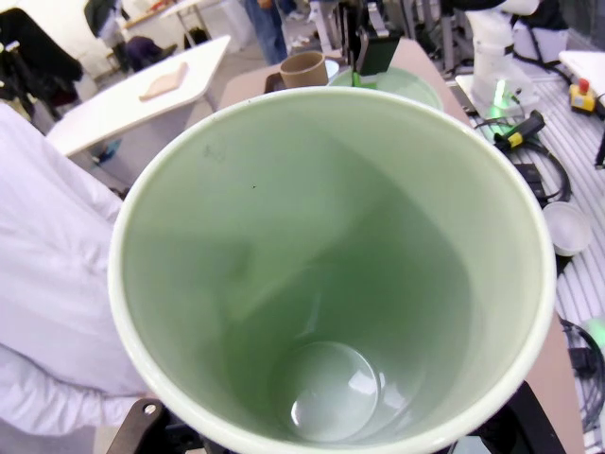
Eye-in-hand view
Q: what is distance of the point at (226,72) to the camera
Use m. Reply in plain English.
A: The estimated depth of the point at (226,72) from the camera is 3.352 metres.
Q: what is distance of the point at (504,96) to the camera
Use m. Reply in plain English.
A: The estimated depth of the point at (504,96) from the camera is 0.779 metres.
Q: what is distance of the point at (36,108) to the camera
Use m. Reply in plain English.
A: The estimated depth of the point at (36,108) from the camera is 2.183 metres.
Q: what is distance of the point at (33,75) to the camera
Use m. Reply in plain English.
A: The estimated depth of the point at (33,75) from the camera is 2.006 metres.
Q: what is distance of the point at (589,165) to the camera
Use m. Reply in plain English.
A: The estimated depth of the point at (589,165) from the camera is 0.630 metres.
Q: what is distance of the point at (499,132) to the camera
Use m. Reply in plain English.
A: The estimated depth of the point at (499,132) from the camera is 0.773 metres.
